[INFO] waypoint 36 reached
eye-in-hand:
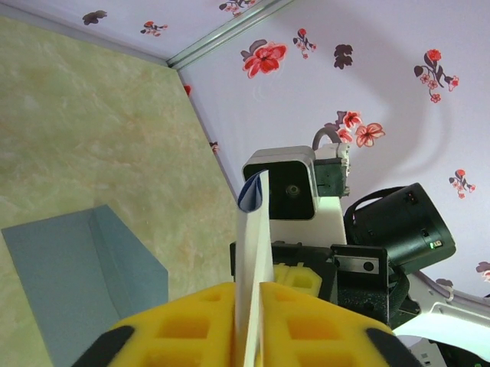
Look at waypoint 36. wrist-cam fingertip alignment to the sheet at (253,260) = Right by 0 cm and up by 2 cm
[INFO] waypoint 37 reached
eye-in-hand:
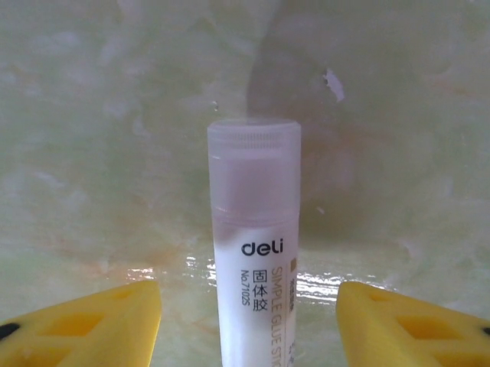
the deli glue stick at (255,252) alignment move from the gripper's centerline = Right by 0 cm and up by 2 cm
